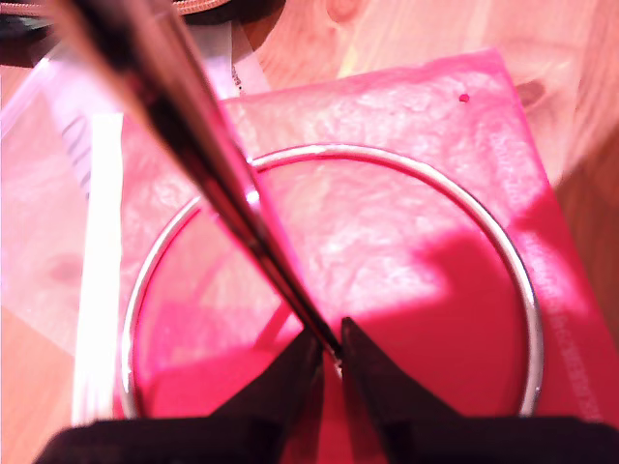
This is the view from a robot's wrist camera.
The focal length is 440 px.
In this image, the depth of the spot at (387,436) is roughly 0.07 m.
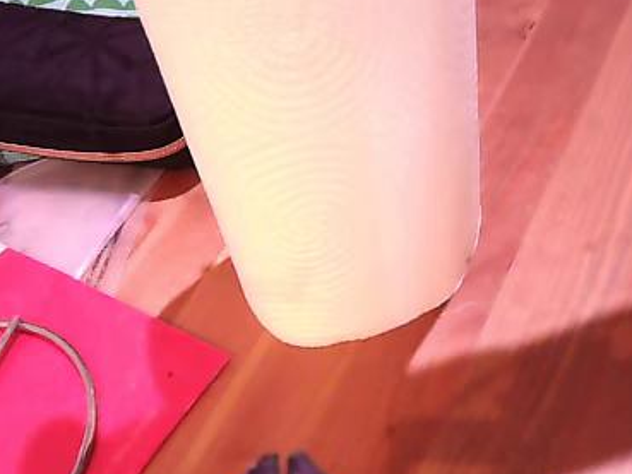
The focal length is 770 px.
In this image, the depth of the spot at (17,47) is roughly 0.45 m.
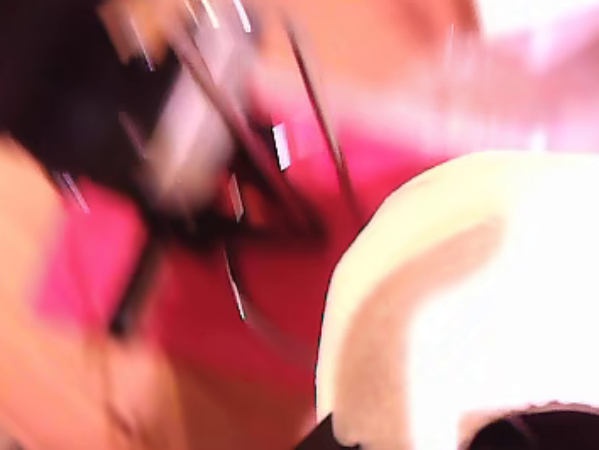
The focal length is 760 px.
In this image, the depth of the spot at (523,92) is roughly 0.43 m.
